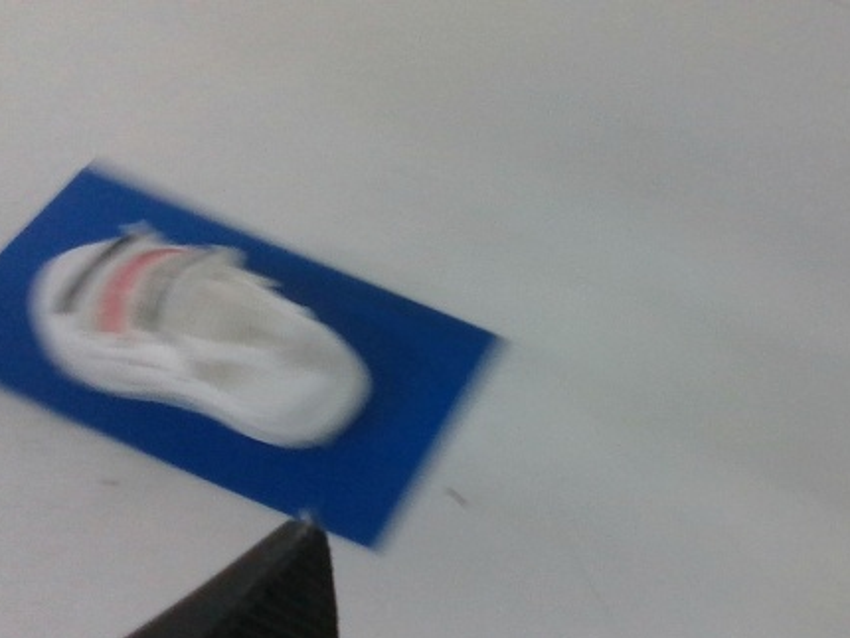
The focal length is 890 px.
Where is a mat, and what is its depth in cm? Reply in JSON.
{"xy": [410, 403], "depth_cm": 35.0}
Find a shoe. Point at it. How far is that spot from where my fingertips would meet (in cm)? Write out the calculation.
Where the fingertips would meet: pixel (599, 601), depth ≈ 11.9 cm
Shoe: pixel (192, 346), depth ≈ 30.8 cm
Forward = object depth - fingertip depth = 30.8 - 11.9 = 18.9 cm
Right of the fingertips ≈ -12.8 cm
Down from the fingertips ≈ -3.7 cm
Distance = √(forward² + right² + down²) = √(18.9² + (-12.8)² + (-3.7)²) = 23.1 cm
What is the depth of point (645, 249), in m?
0.405
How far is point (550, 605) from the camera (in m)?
0.312
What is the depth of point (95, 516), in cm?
31.5
